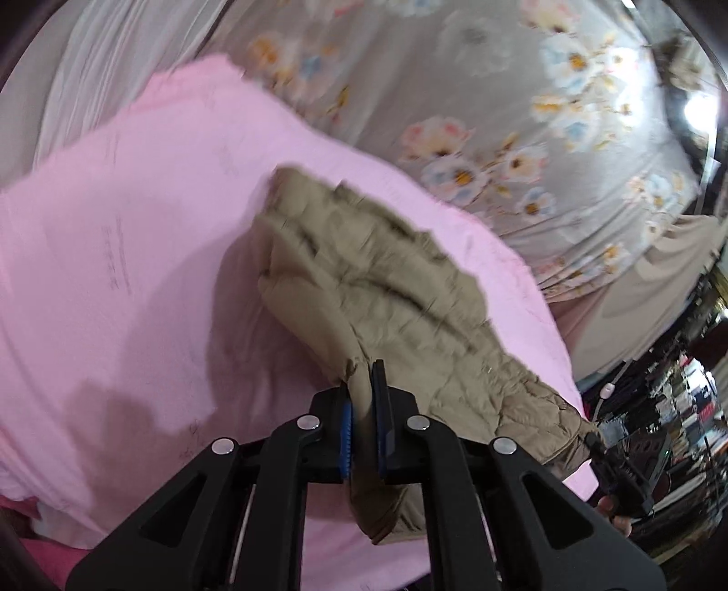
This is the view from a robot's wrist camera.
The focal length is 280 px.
Question: ok so the surface at (350, 112) and the surface at (212, 82), which one is further away from the camera in this shot
Answer: the surface at (350, 112)

Question: Next, the distance between the surface at (212, 82) and the surface at (350, 112). A rough figure will do.
Answer: 406 mm

Question: Give the depth of the surface at (601, 232) relative to the camera. A rough figure will do.
Answer: 838 mm

Question: I'd like to know how much farther the surface at (346, 57) is than the surface at (131, 215) from where the camera is. A rough figure will do.
Answer: 307 mm

